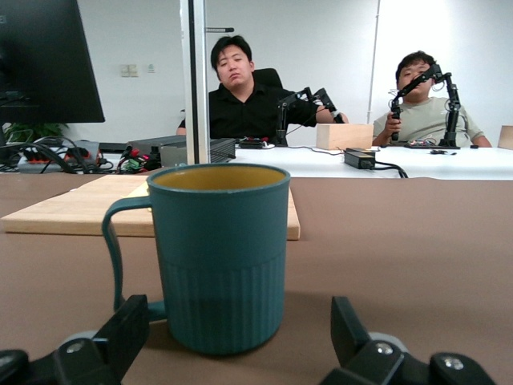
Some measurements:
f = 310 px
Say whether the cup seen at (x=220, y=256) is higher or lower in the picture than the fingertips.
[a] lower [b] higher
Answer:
[b]
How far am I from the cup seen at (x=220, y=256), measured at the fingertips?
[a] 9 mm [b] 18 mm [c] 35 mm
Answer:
[c]
